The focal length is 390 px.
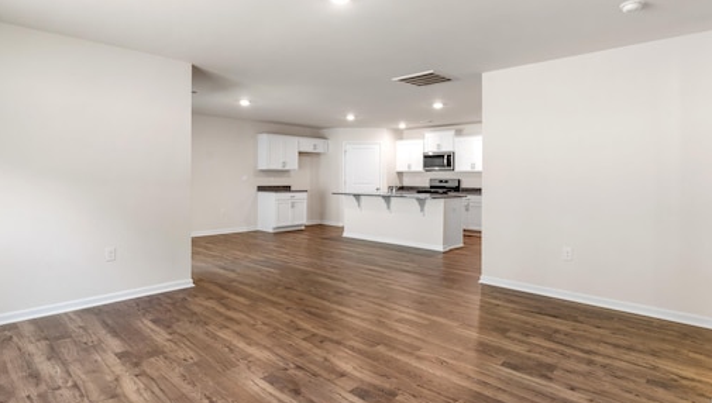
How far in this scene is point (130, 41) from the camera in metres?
3.35

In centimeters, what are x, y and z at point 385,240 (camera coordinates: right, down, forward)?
(52, 70, 727)

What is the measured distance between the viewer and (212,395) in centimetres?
218

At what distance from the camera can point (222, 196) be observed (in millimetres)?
7916

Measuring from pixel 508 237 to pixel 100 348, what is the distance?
3938 millimetres

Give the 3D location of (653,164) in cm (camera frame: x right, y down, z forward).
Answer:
(260, -34, 362)

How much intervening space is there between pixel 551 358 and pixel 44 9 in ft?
14.2

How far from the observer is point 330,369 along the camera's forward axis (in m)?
2.50

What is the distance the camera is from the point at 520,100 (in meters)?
4.29

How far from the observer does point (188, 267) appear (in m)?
4.19

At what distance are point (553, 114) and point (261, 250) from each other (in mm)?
4533

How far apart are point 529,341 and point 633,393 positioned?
73 cm

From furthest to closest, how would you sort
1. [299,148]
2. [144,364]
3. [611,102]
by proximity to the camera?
[299,148] → [611,102] → [144,364]

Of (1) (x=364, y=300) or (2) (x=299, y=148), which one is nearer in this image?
(1) (x=364, y=300)

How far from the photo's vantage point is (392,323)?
3.32 metres

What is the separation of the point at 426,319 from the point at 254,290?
1796mm

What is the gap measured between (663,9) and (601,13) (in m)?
0.40

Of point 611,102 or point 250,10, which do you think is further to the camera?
point 611,102

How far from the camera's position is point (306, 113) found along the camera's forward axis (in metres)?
7.37

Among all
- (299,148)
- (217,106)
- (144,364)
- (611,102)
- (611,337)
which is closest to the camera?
(144,364)

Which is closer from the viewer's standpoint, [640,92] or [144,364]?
[144,364]

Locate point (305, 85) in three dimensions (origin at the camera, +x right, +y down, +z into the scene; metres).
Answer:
(-0.68, -1.54, 5.06)

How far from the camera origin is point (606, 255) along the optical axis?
12.7ft
